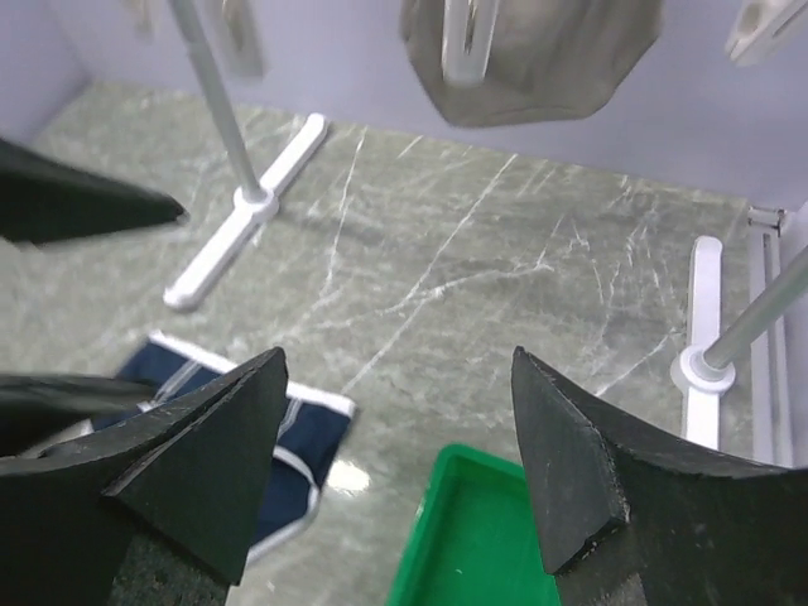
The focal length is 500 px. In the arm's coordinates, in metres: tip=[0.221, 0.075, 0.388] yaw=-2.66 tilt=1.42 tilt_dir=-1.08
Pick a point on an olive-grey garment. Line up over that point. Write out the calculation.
Olive-grey garment: at (530, 63)
Going straight down, the gripper lands at: (433, 520)
Offset right in the picture ≈ 0.105 m
Offset up in the picture ≈ 0.378 m
Picture right, in the arm's axes = (cos(yaw), sin(yaw)) = (cos(-2.66), sin(-2.66)) = (-0.886, -0.463)
Picture up, in the arm's axes = (-sin(yaw), cos(yaw)) = (0.463, -0.886)
Move = offset right × picture right + offset up × picture up = 0.105 × (-0.886, -0.463) + 0.378 × (0.463, -0.886) = (0.082, -0.384) m
Goal = tip + move = (0.221, 0.075) + (0.082, -0.384) = (0.303, -0.309) m
Length of the move = √(0.082² + (-0.384)²) = 0.393 m
Lined up to begin with (within 0.02 m)? 0.393 ≥ 0.02, so no
